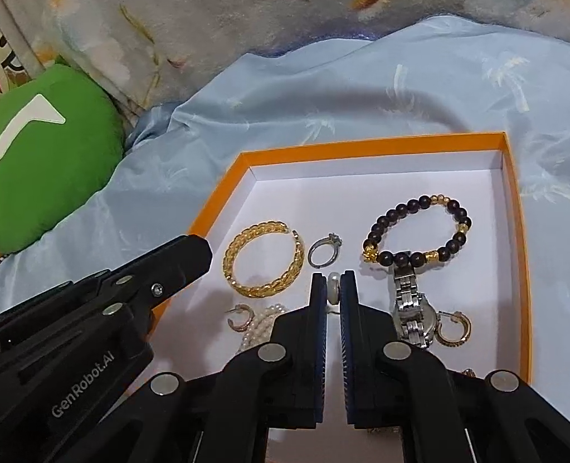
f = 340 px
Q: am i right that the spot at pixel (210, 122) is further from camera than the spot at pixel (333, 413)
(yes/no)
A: Yes
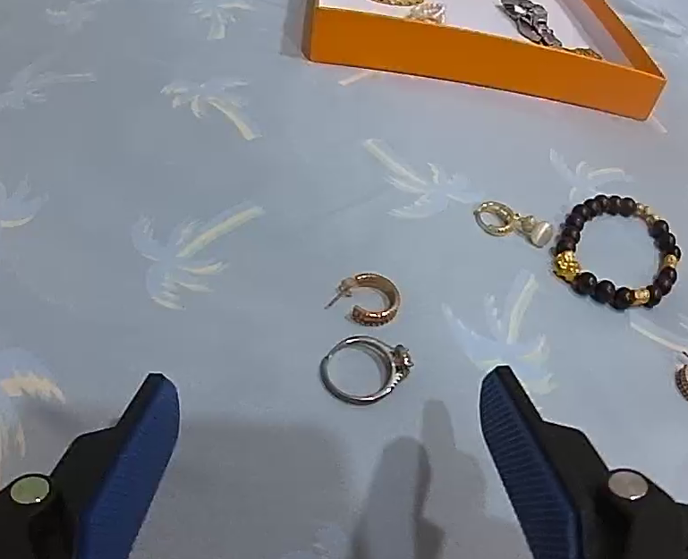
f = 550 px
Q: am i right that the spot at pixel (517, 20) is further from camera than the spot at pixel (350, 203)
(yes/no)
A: Yes
